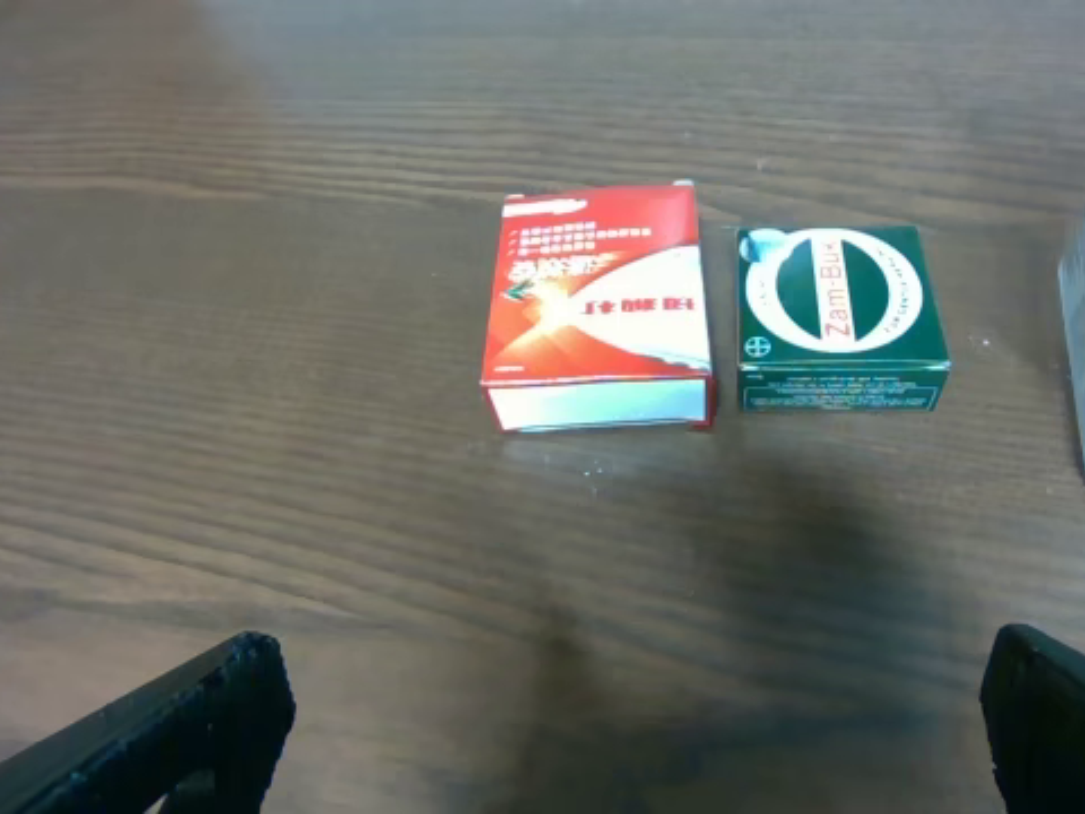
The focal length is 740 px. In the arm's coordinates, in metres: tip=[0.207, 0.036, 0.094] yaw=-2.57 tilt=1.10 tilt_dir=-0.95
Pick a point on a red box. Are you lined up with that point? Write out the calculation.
Red box: pixel (600, 360)
Where the gripper would land if it went straight down: (648, 801)
Error right in the picture ≈ -0.012 m
Error up in the picture ≈ 0.117 m
Picture right, in the arm's axes = (cos(yaw), sin(yaw)) = (cos(-2.57), sin(-2.57)) = (-0.841, -0.541)
Picture up, in the arm's axes = (-sin(yaw), cos(yaw)) = (0.541, -0.841)
Move = error right × picture right + error up × picture up = -0.012 × (-0.841, -0.541) + 0.117 × (0.541, -0.841) = (0.073, -0.092) m
New position = tip + move = (0.207, 0.036) + (0.073, -0.092) = (0.280, -0.056) m
Distance to move = √(0.073² + (-0.092)²) = 0.117 m
Lined up (within 0.02 m)? 0.117 ≥ 0.02, so no
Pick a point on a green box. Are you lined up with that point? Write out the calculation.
Green box: pixel (842, 335)
Where the gripper would land if it went straight down: (648, 801)
Error right in the picture ≈ 0.062 m
Error up in the picture ≈ 0.124 m
Picture right, in the arm's axes = (cos(yaw), sin(yaw)) = (cos(-2.57), sin(-2.57)) = (-0.841, -0.541)
Picture up, in the arm's axes = (-sin(yaw), cos(yaw)) = (0.541, -0.841)
Move = error right × picture right + error up × picture up = 0.062 × (-0.841, -0.541) + 0.124 × (0.541, -0.841) = (0.015, -0.138) m
New position = tip + move = (0.207, 0.036) + (0.015, -0.138) = (0.222, -0.102) m
Distance to move = √(0.015² + (-0.138)²) = 0.139 m
Lined up (within 0.02 m)? 0.139 ≥ 0.02, so no
